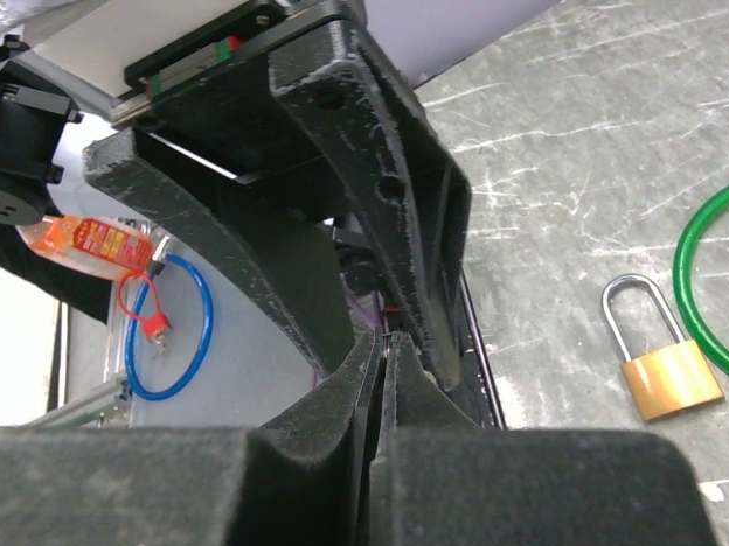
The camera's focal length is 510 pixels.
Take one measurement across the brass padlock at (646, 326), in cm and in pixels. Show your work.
Real size ≈ 11.6 cm
Edge pixels: (624, 275), (683, 408)
Size in pixels = √((683 - 624)² + (408 - 275)²) = 145 px
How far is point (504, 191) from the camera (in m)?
0.52
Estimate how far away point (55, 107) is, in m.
0.34
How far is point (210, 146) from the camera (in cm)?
15.1
